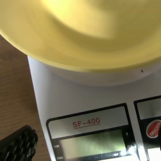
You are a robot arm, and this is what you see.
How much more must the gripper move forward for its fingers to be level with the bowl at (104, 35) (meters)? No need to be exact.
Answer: 0.03 m
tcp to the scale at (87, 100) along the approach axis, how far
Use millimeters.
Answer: 24 mm
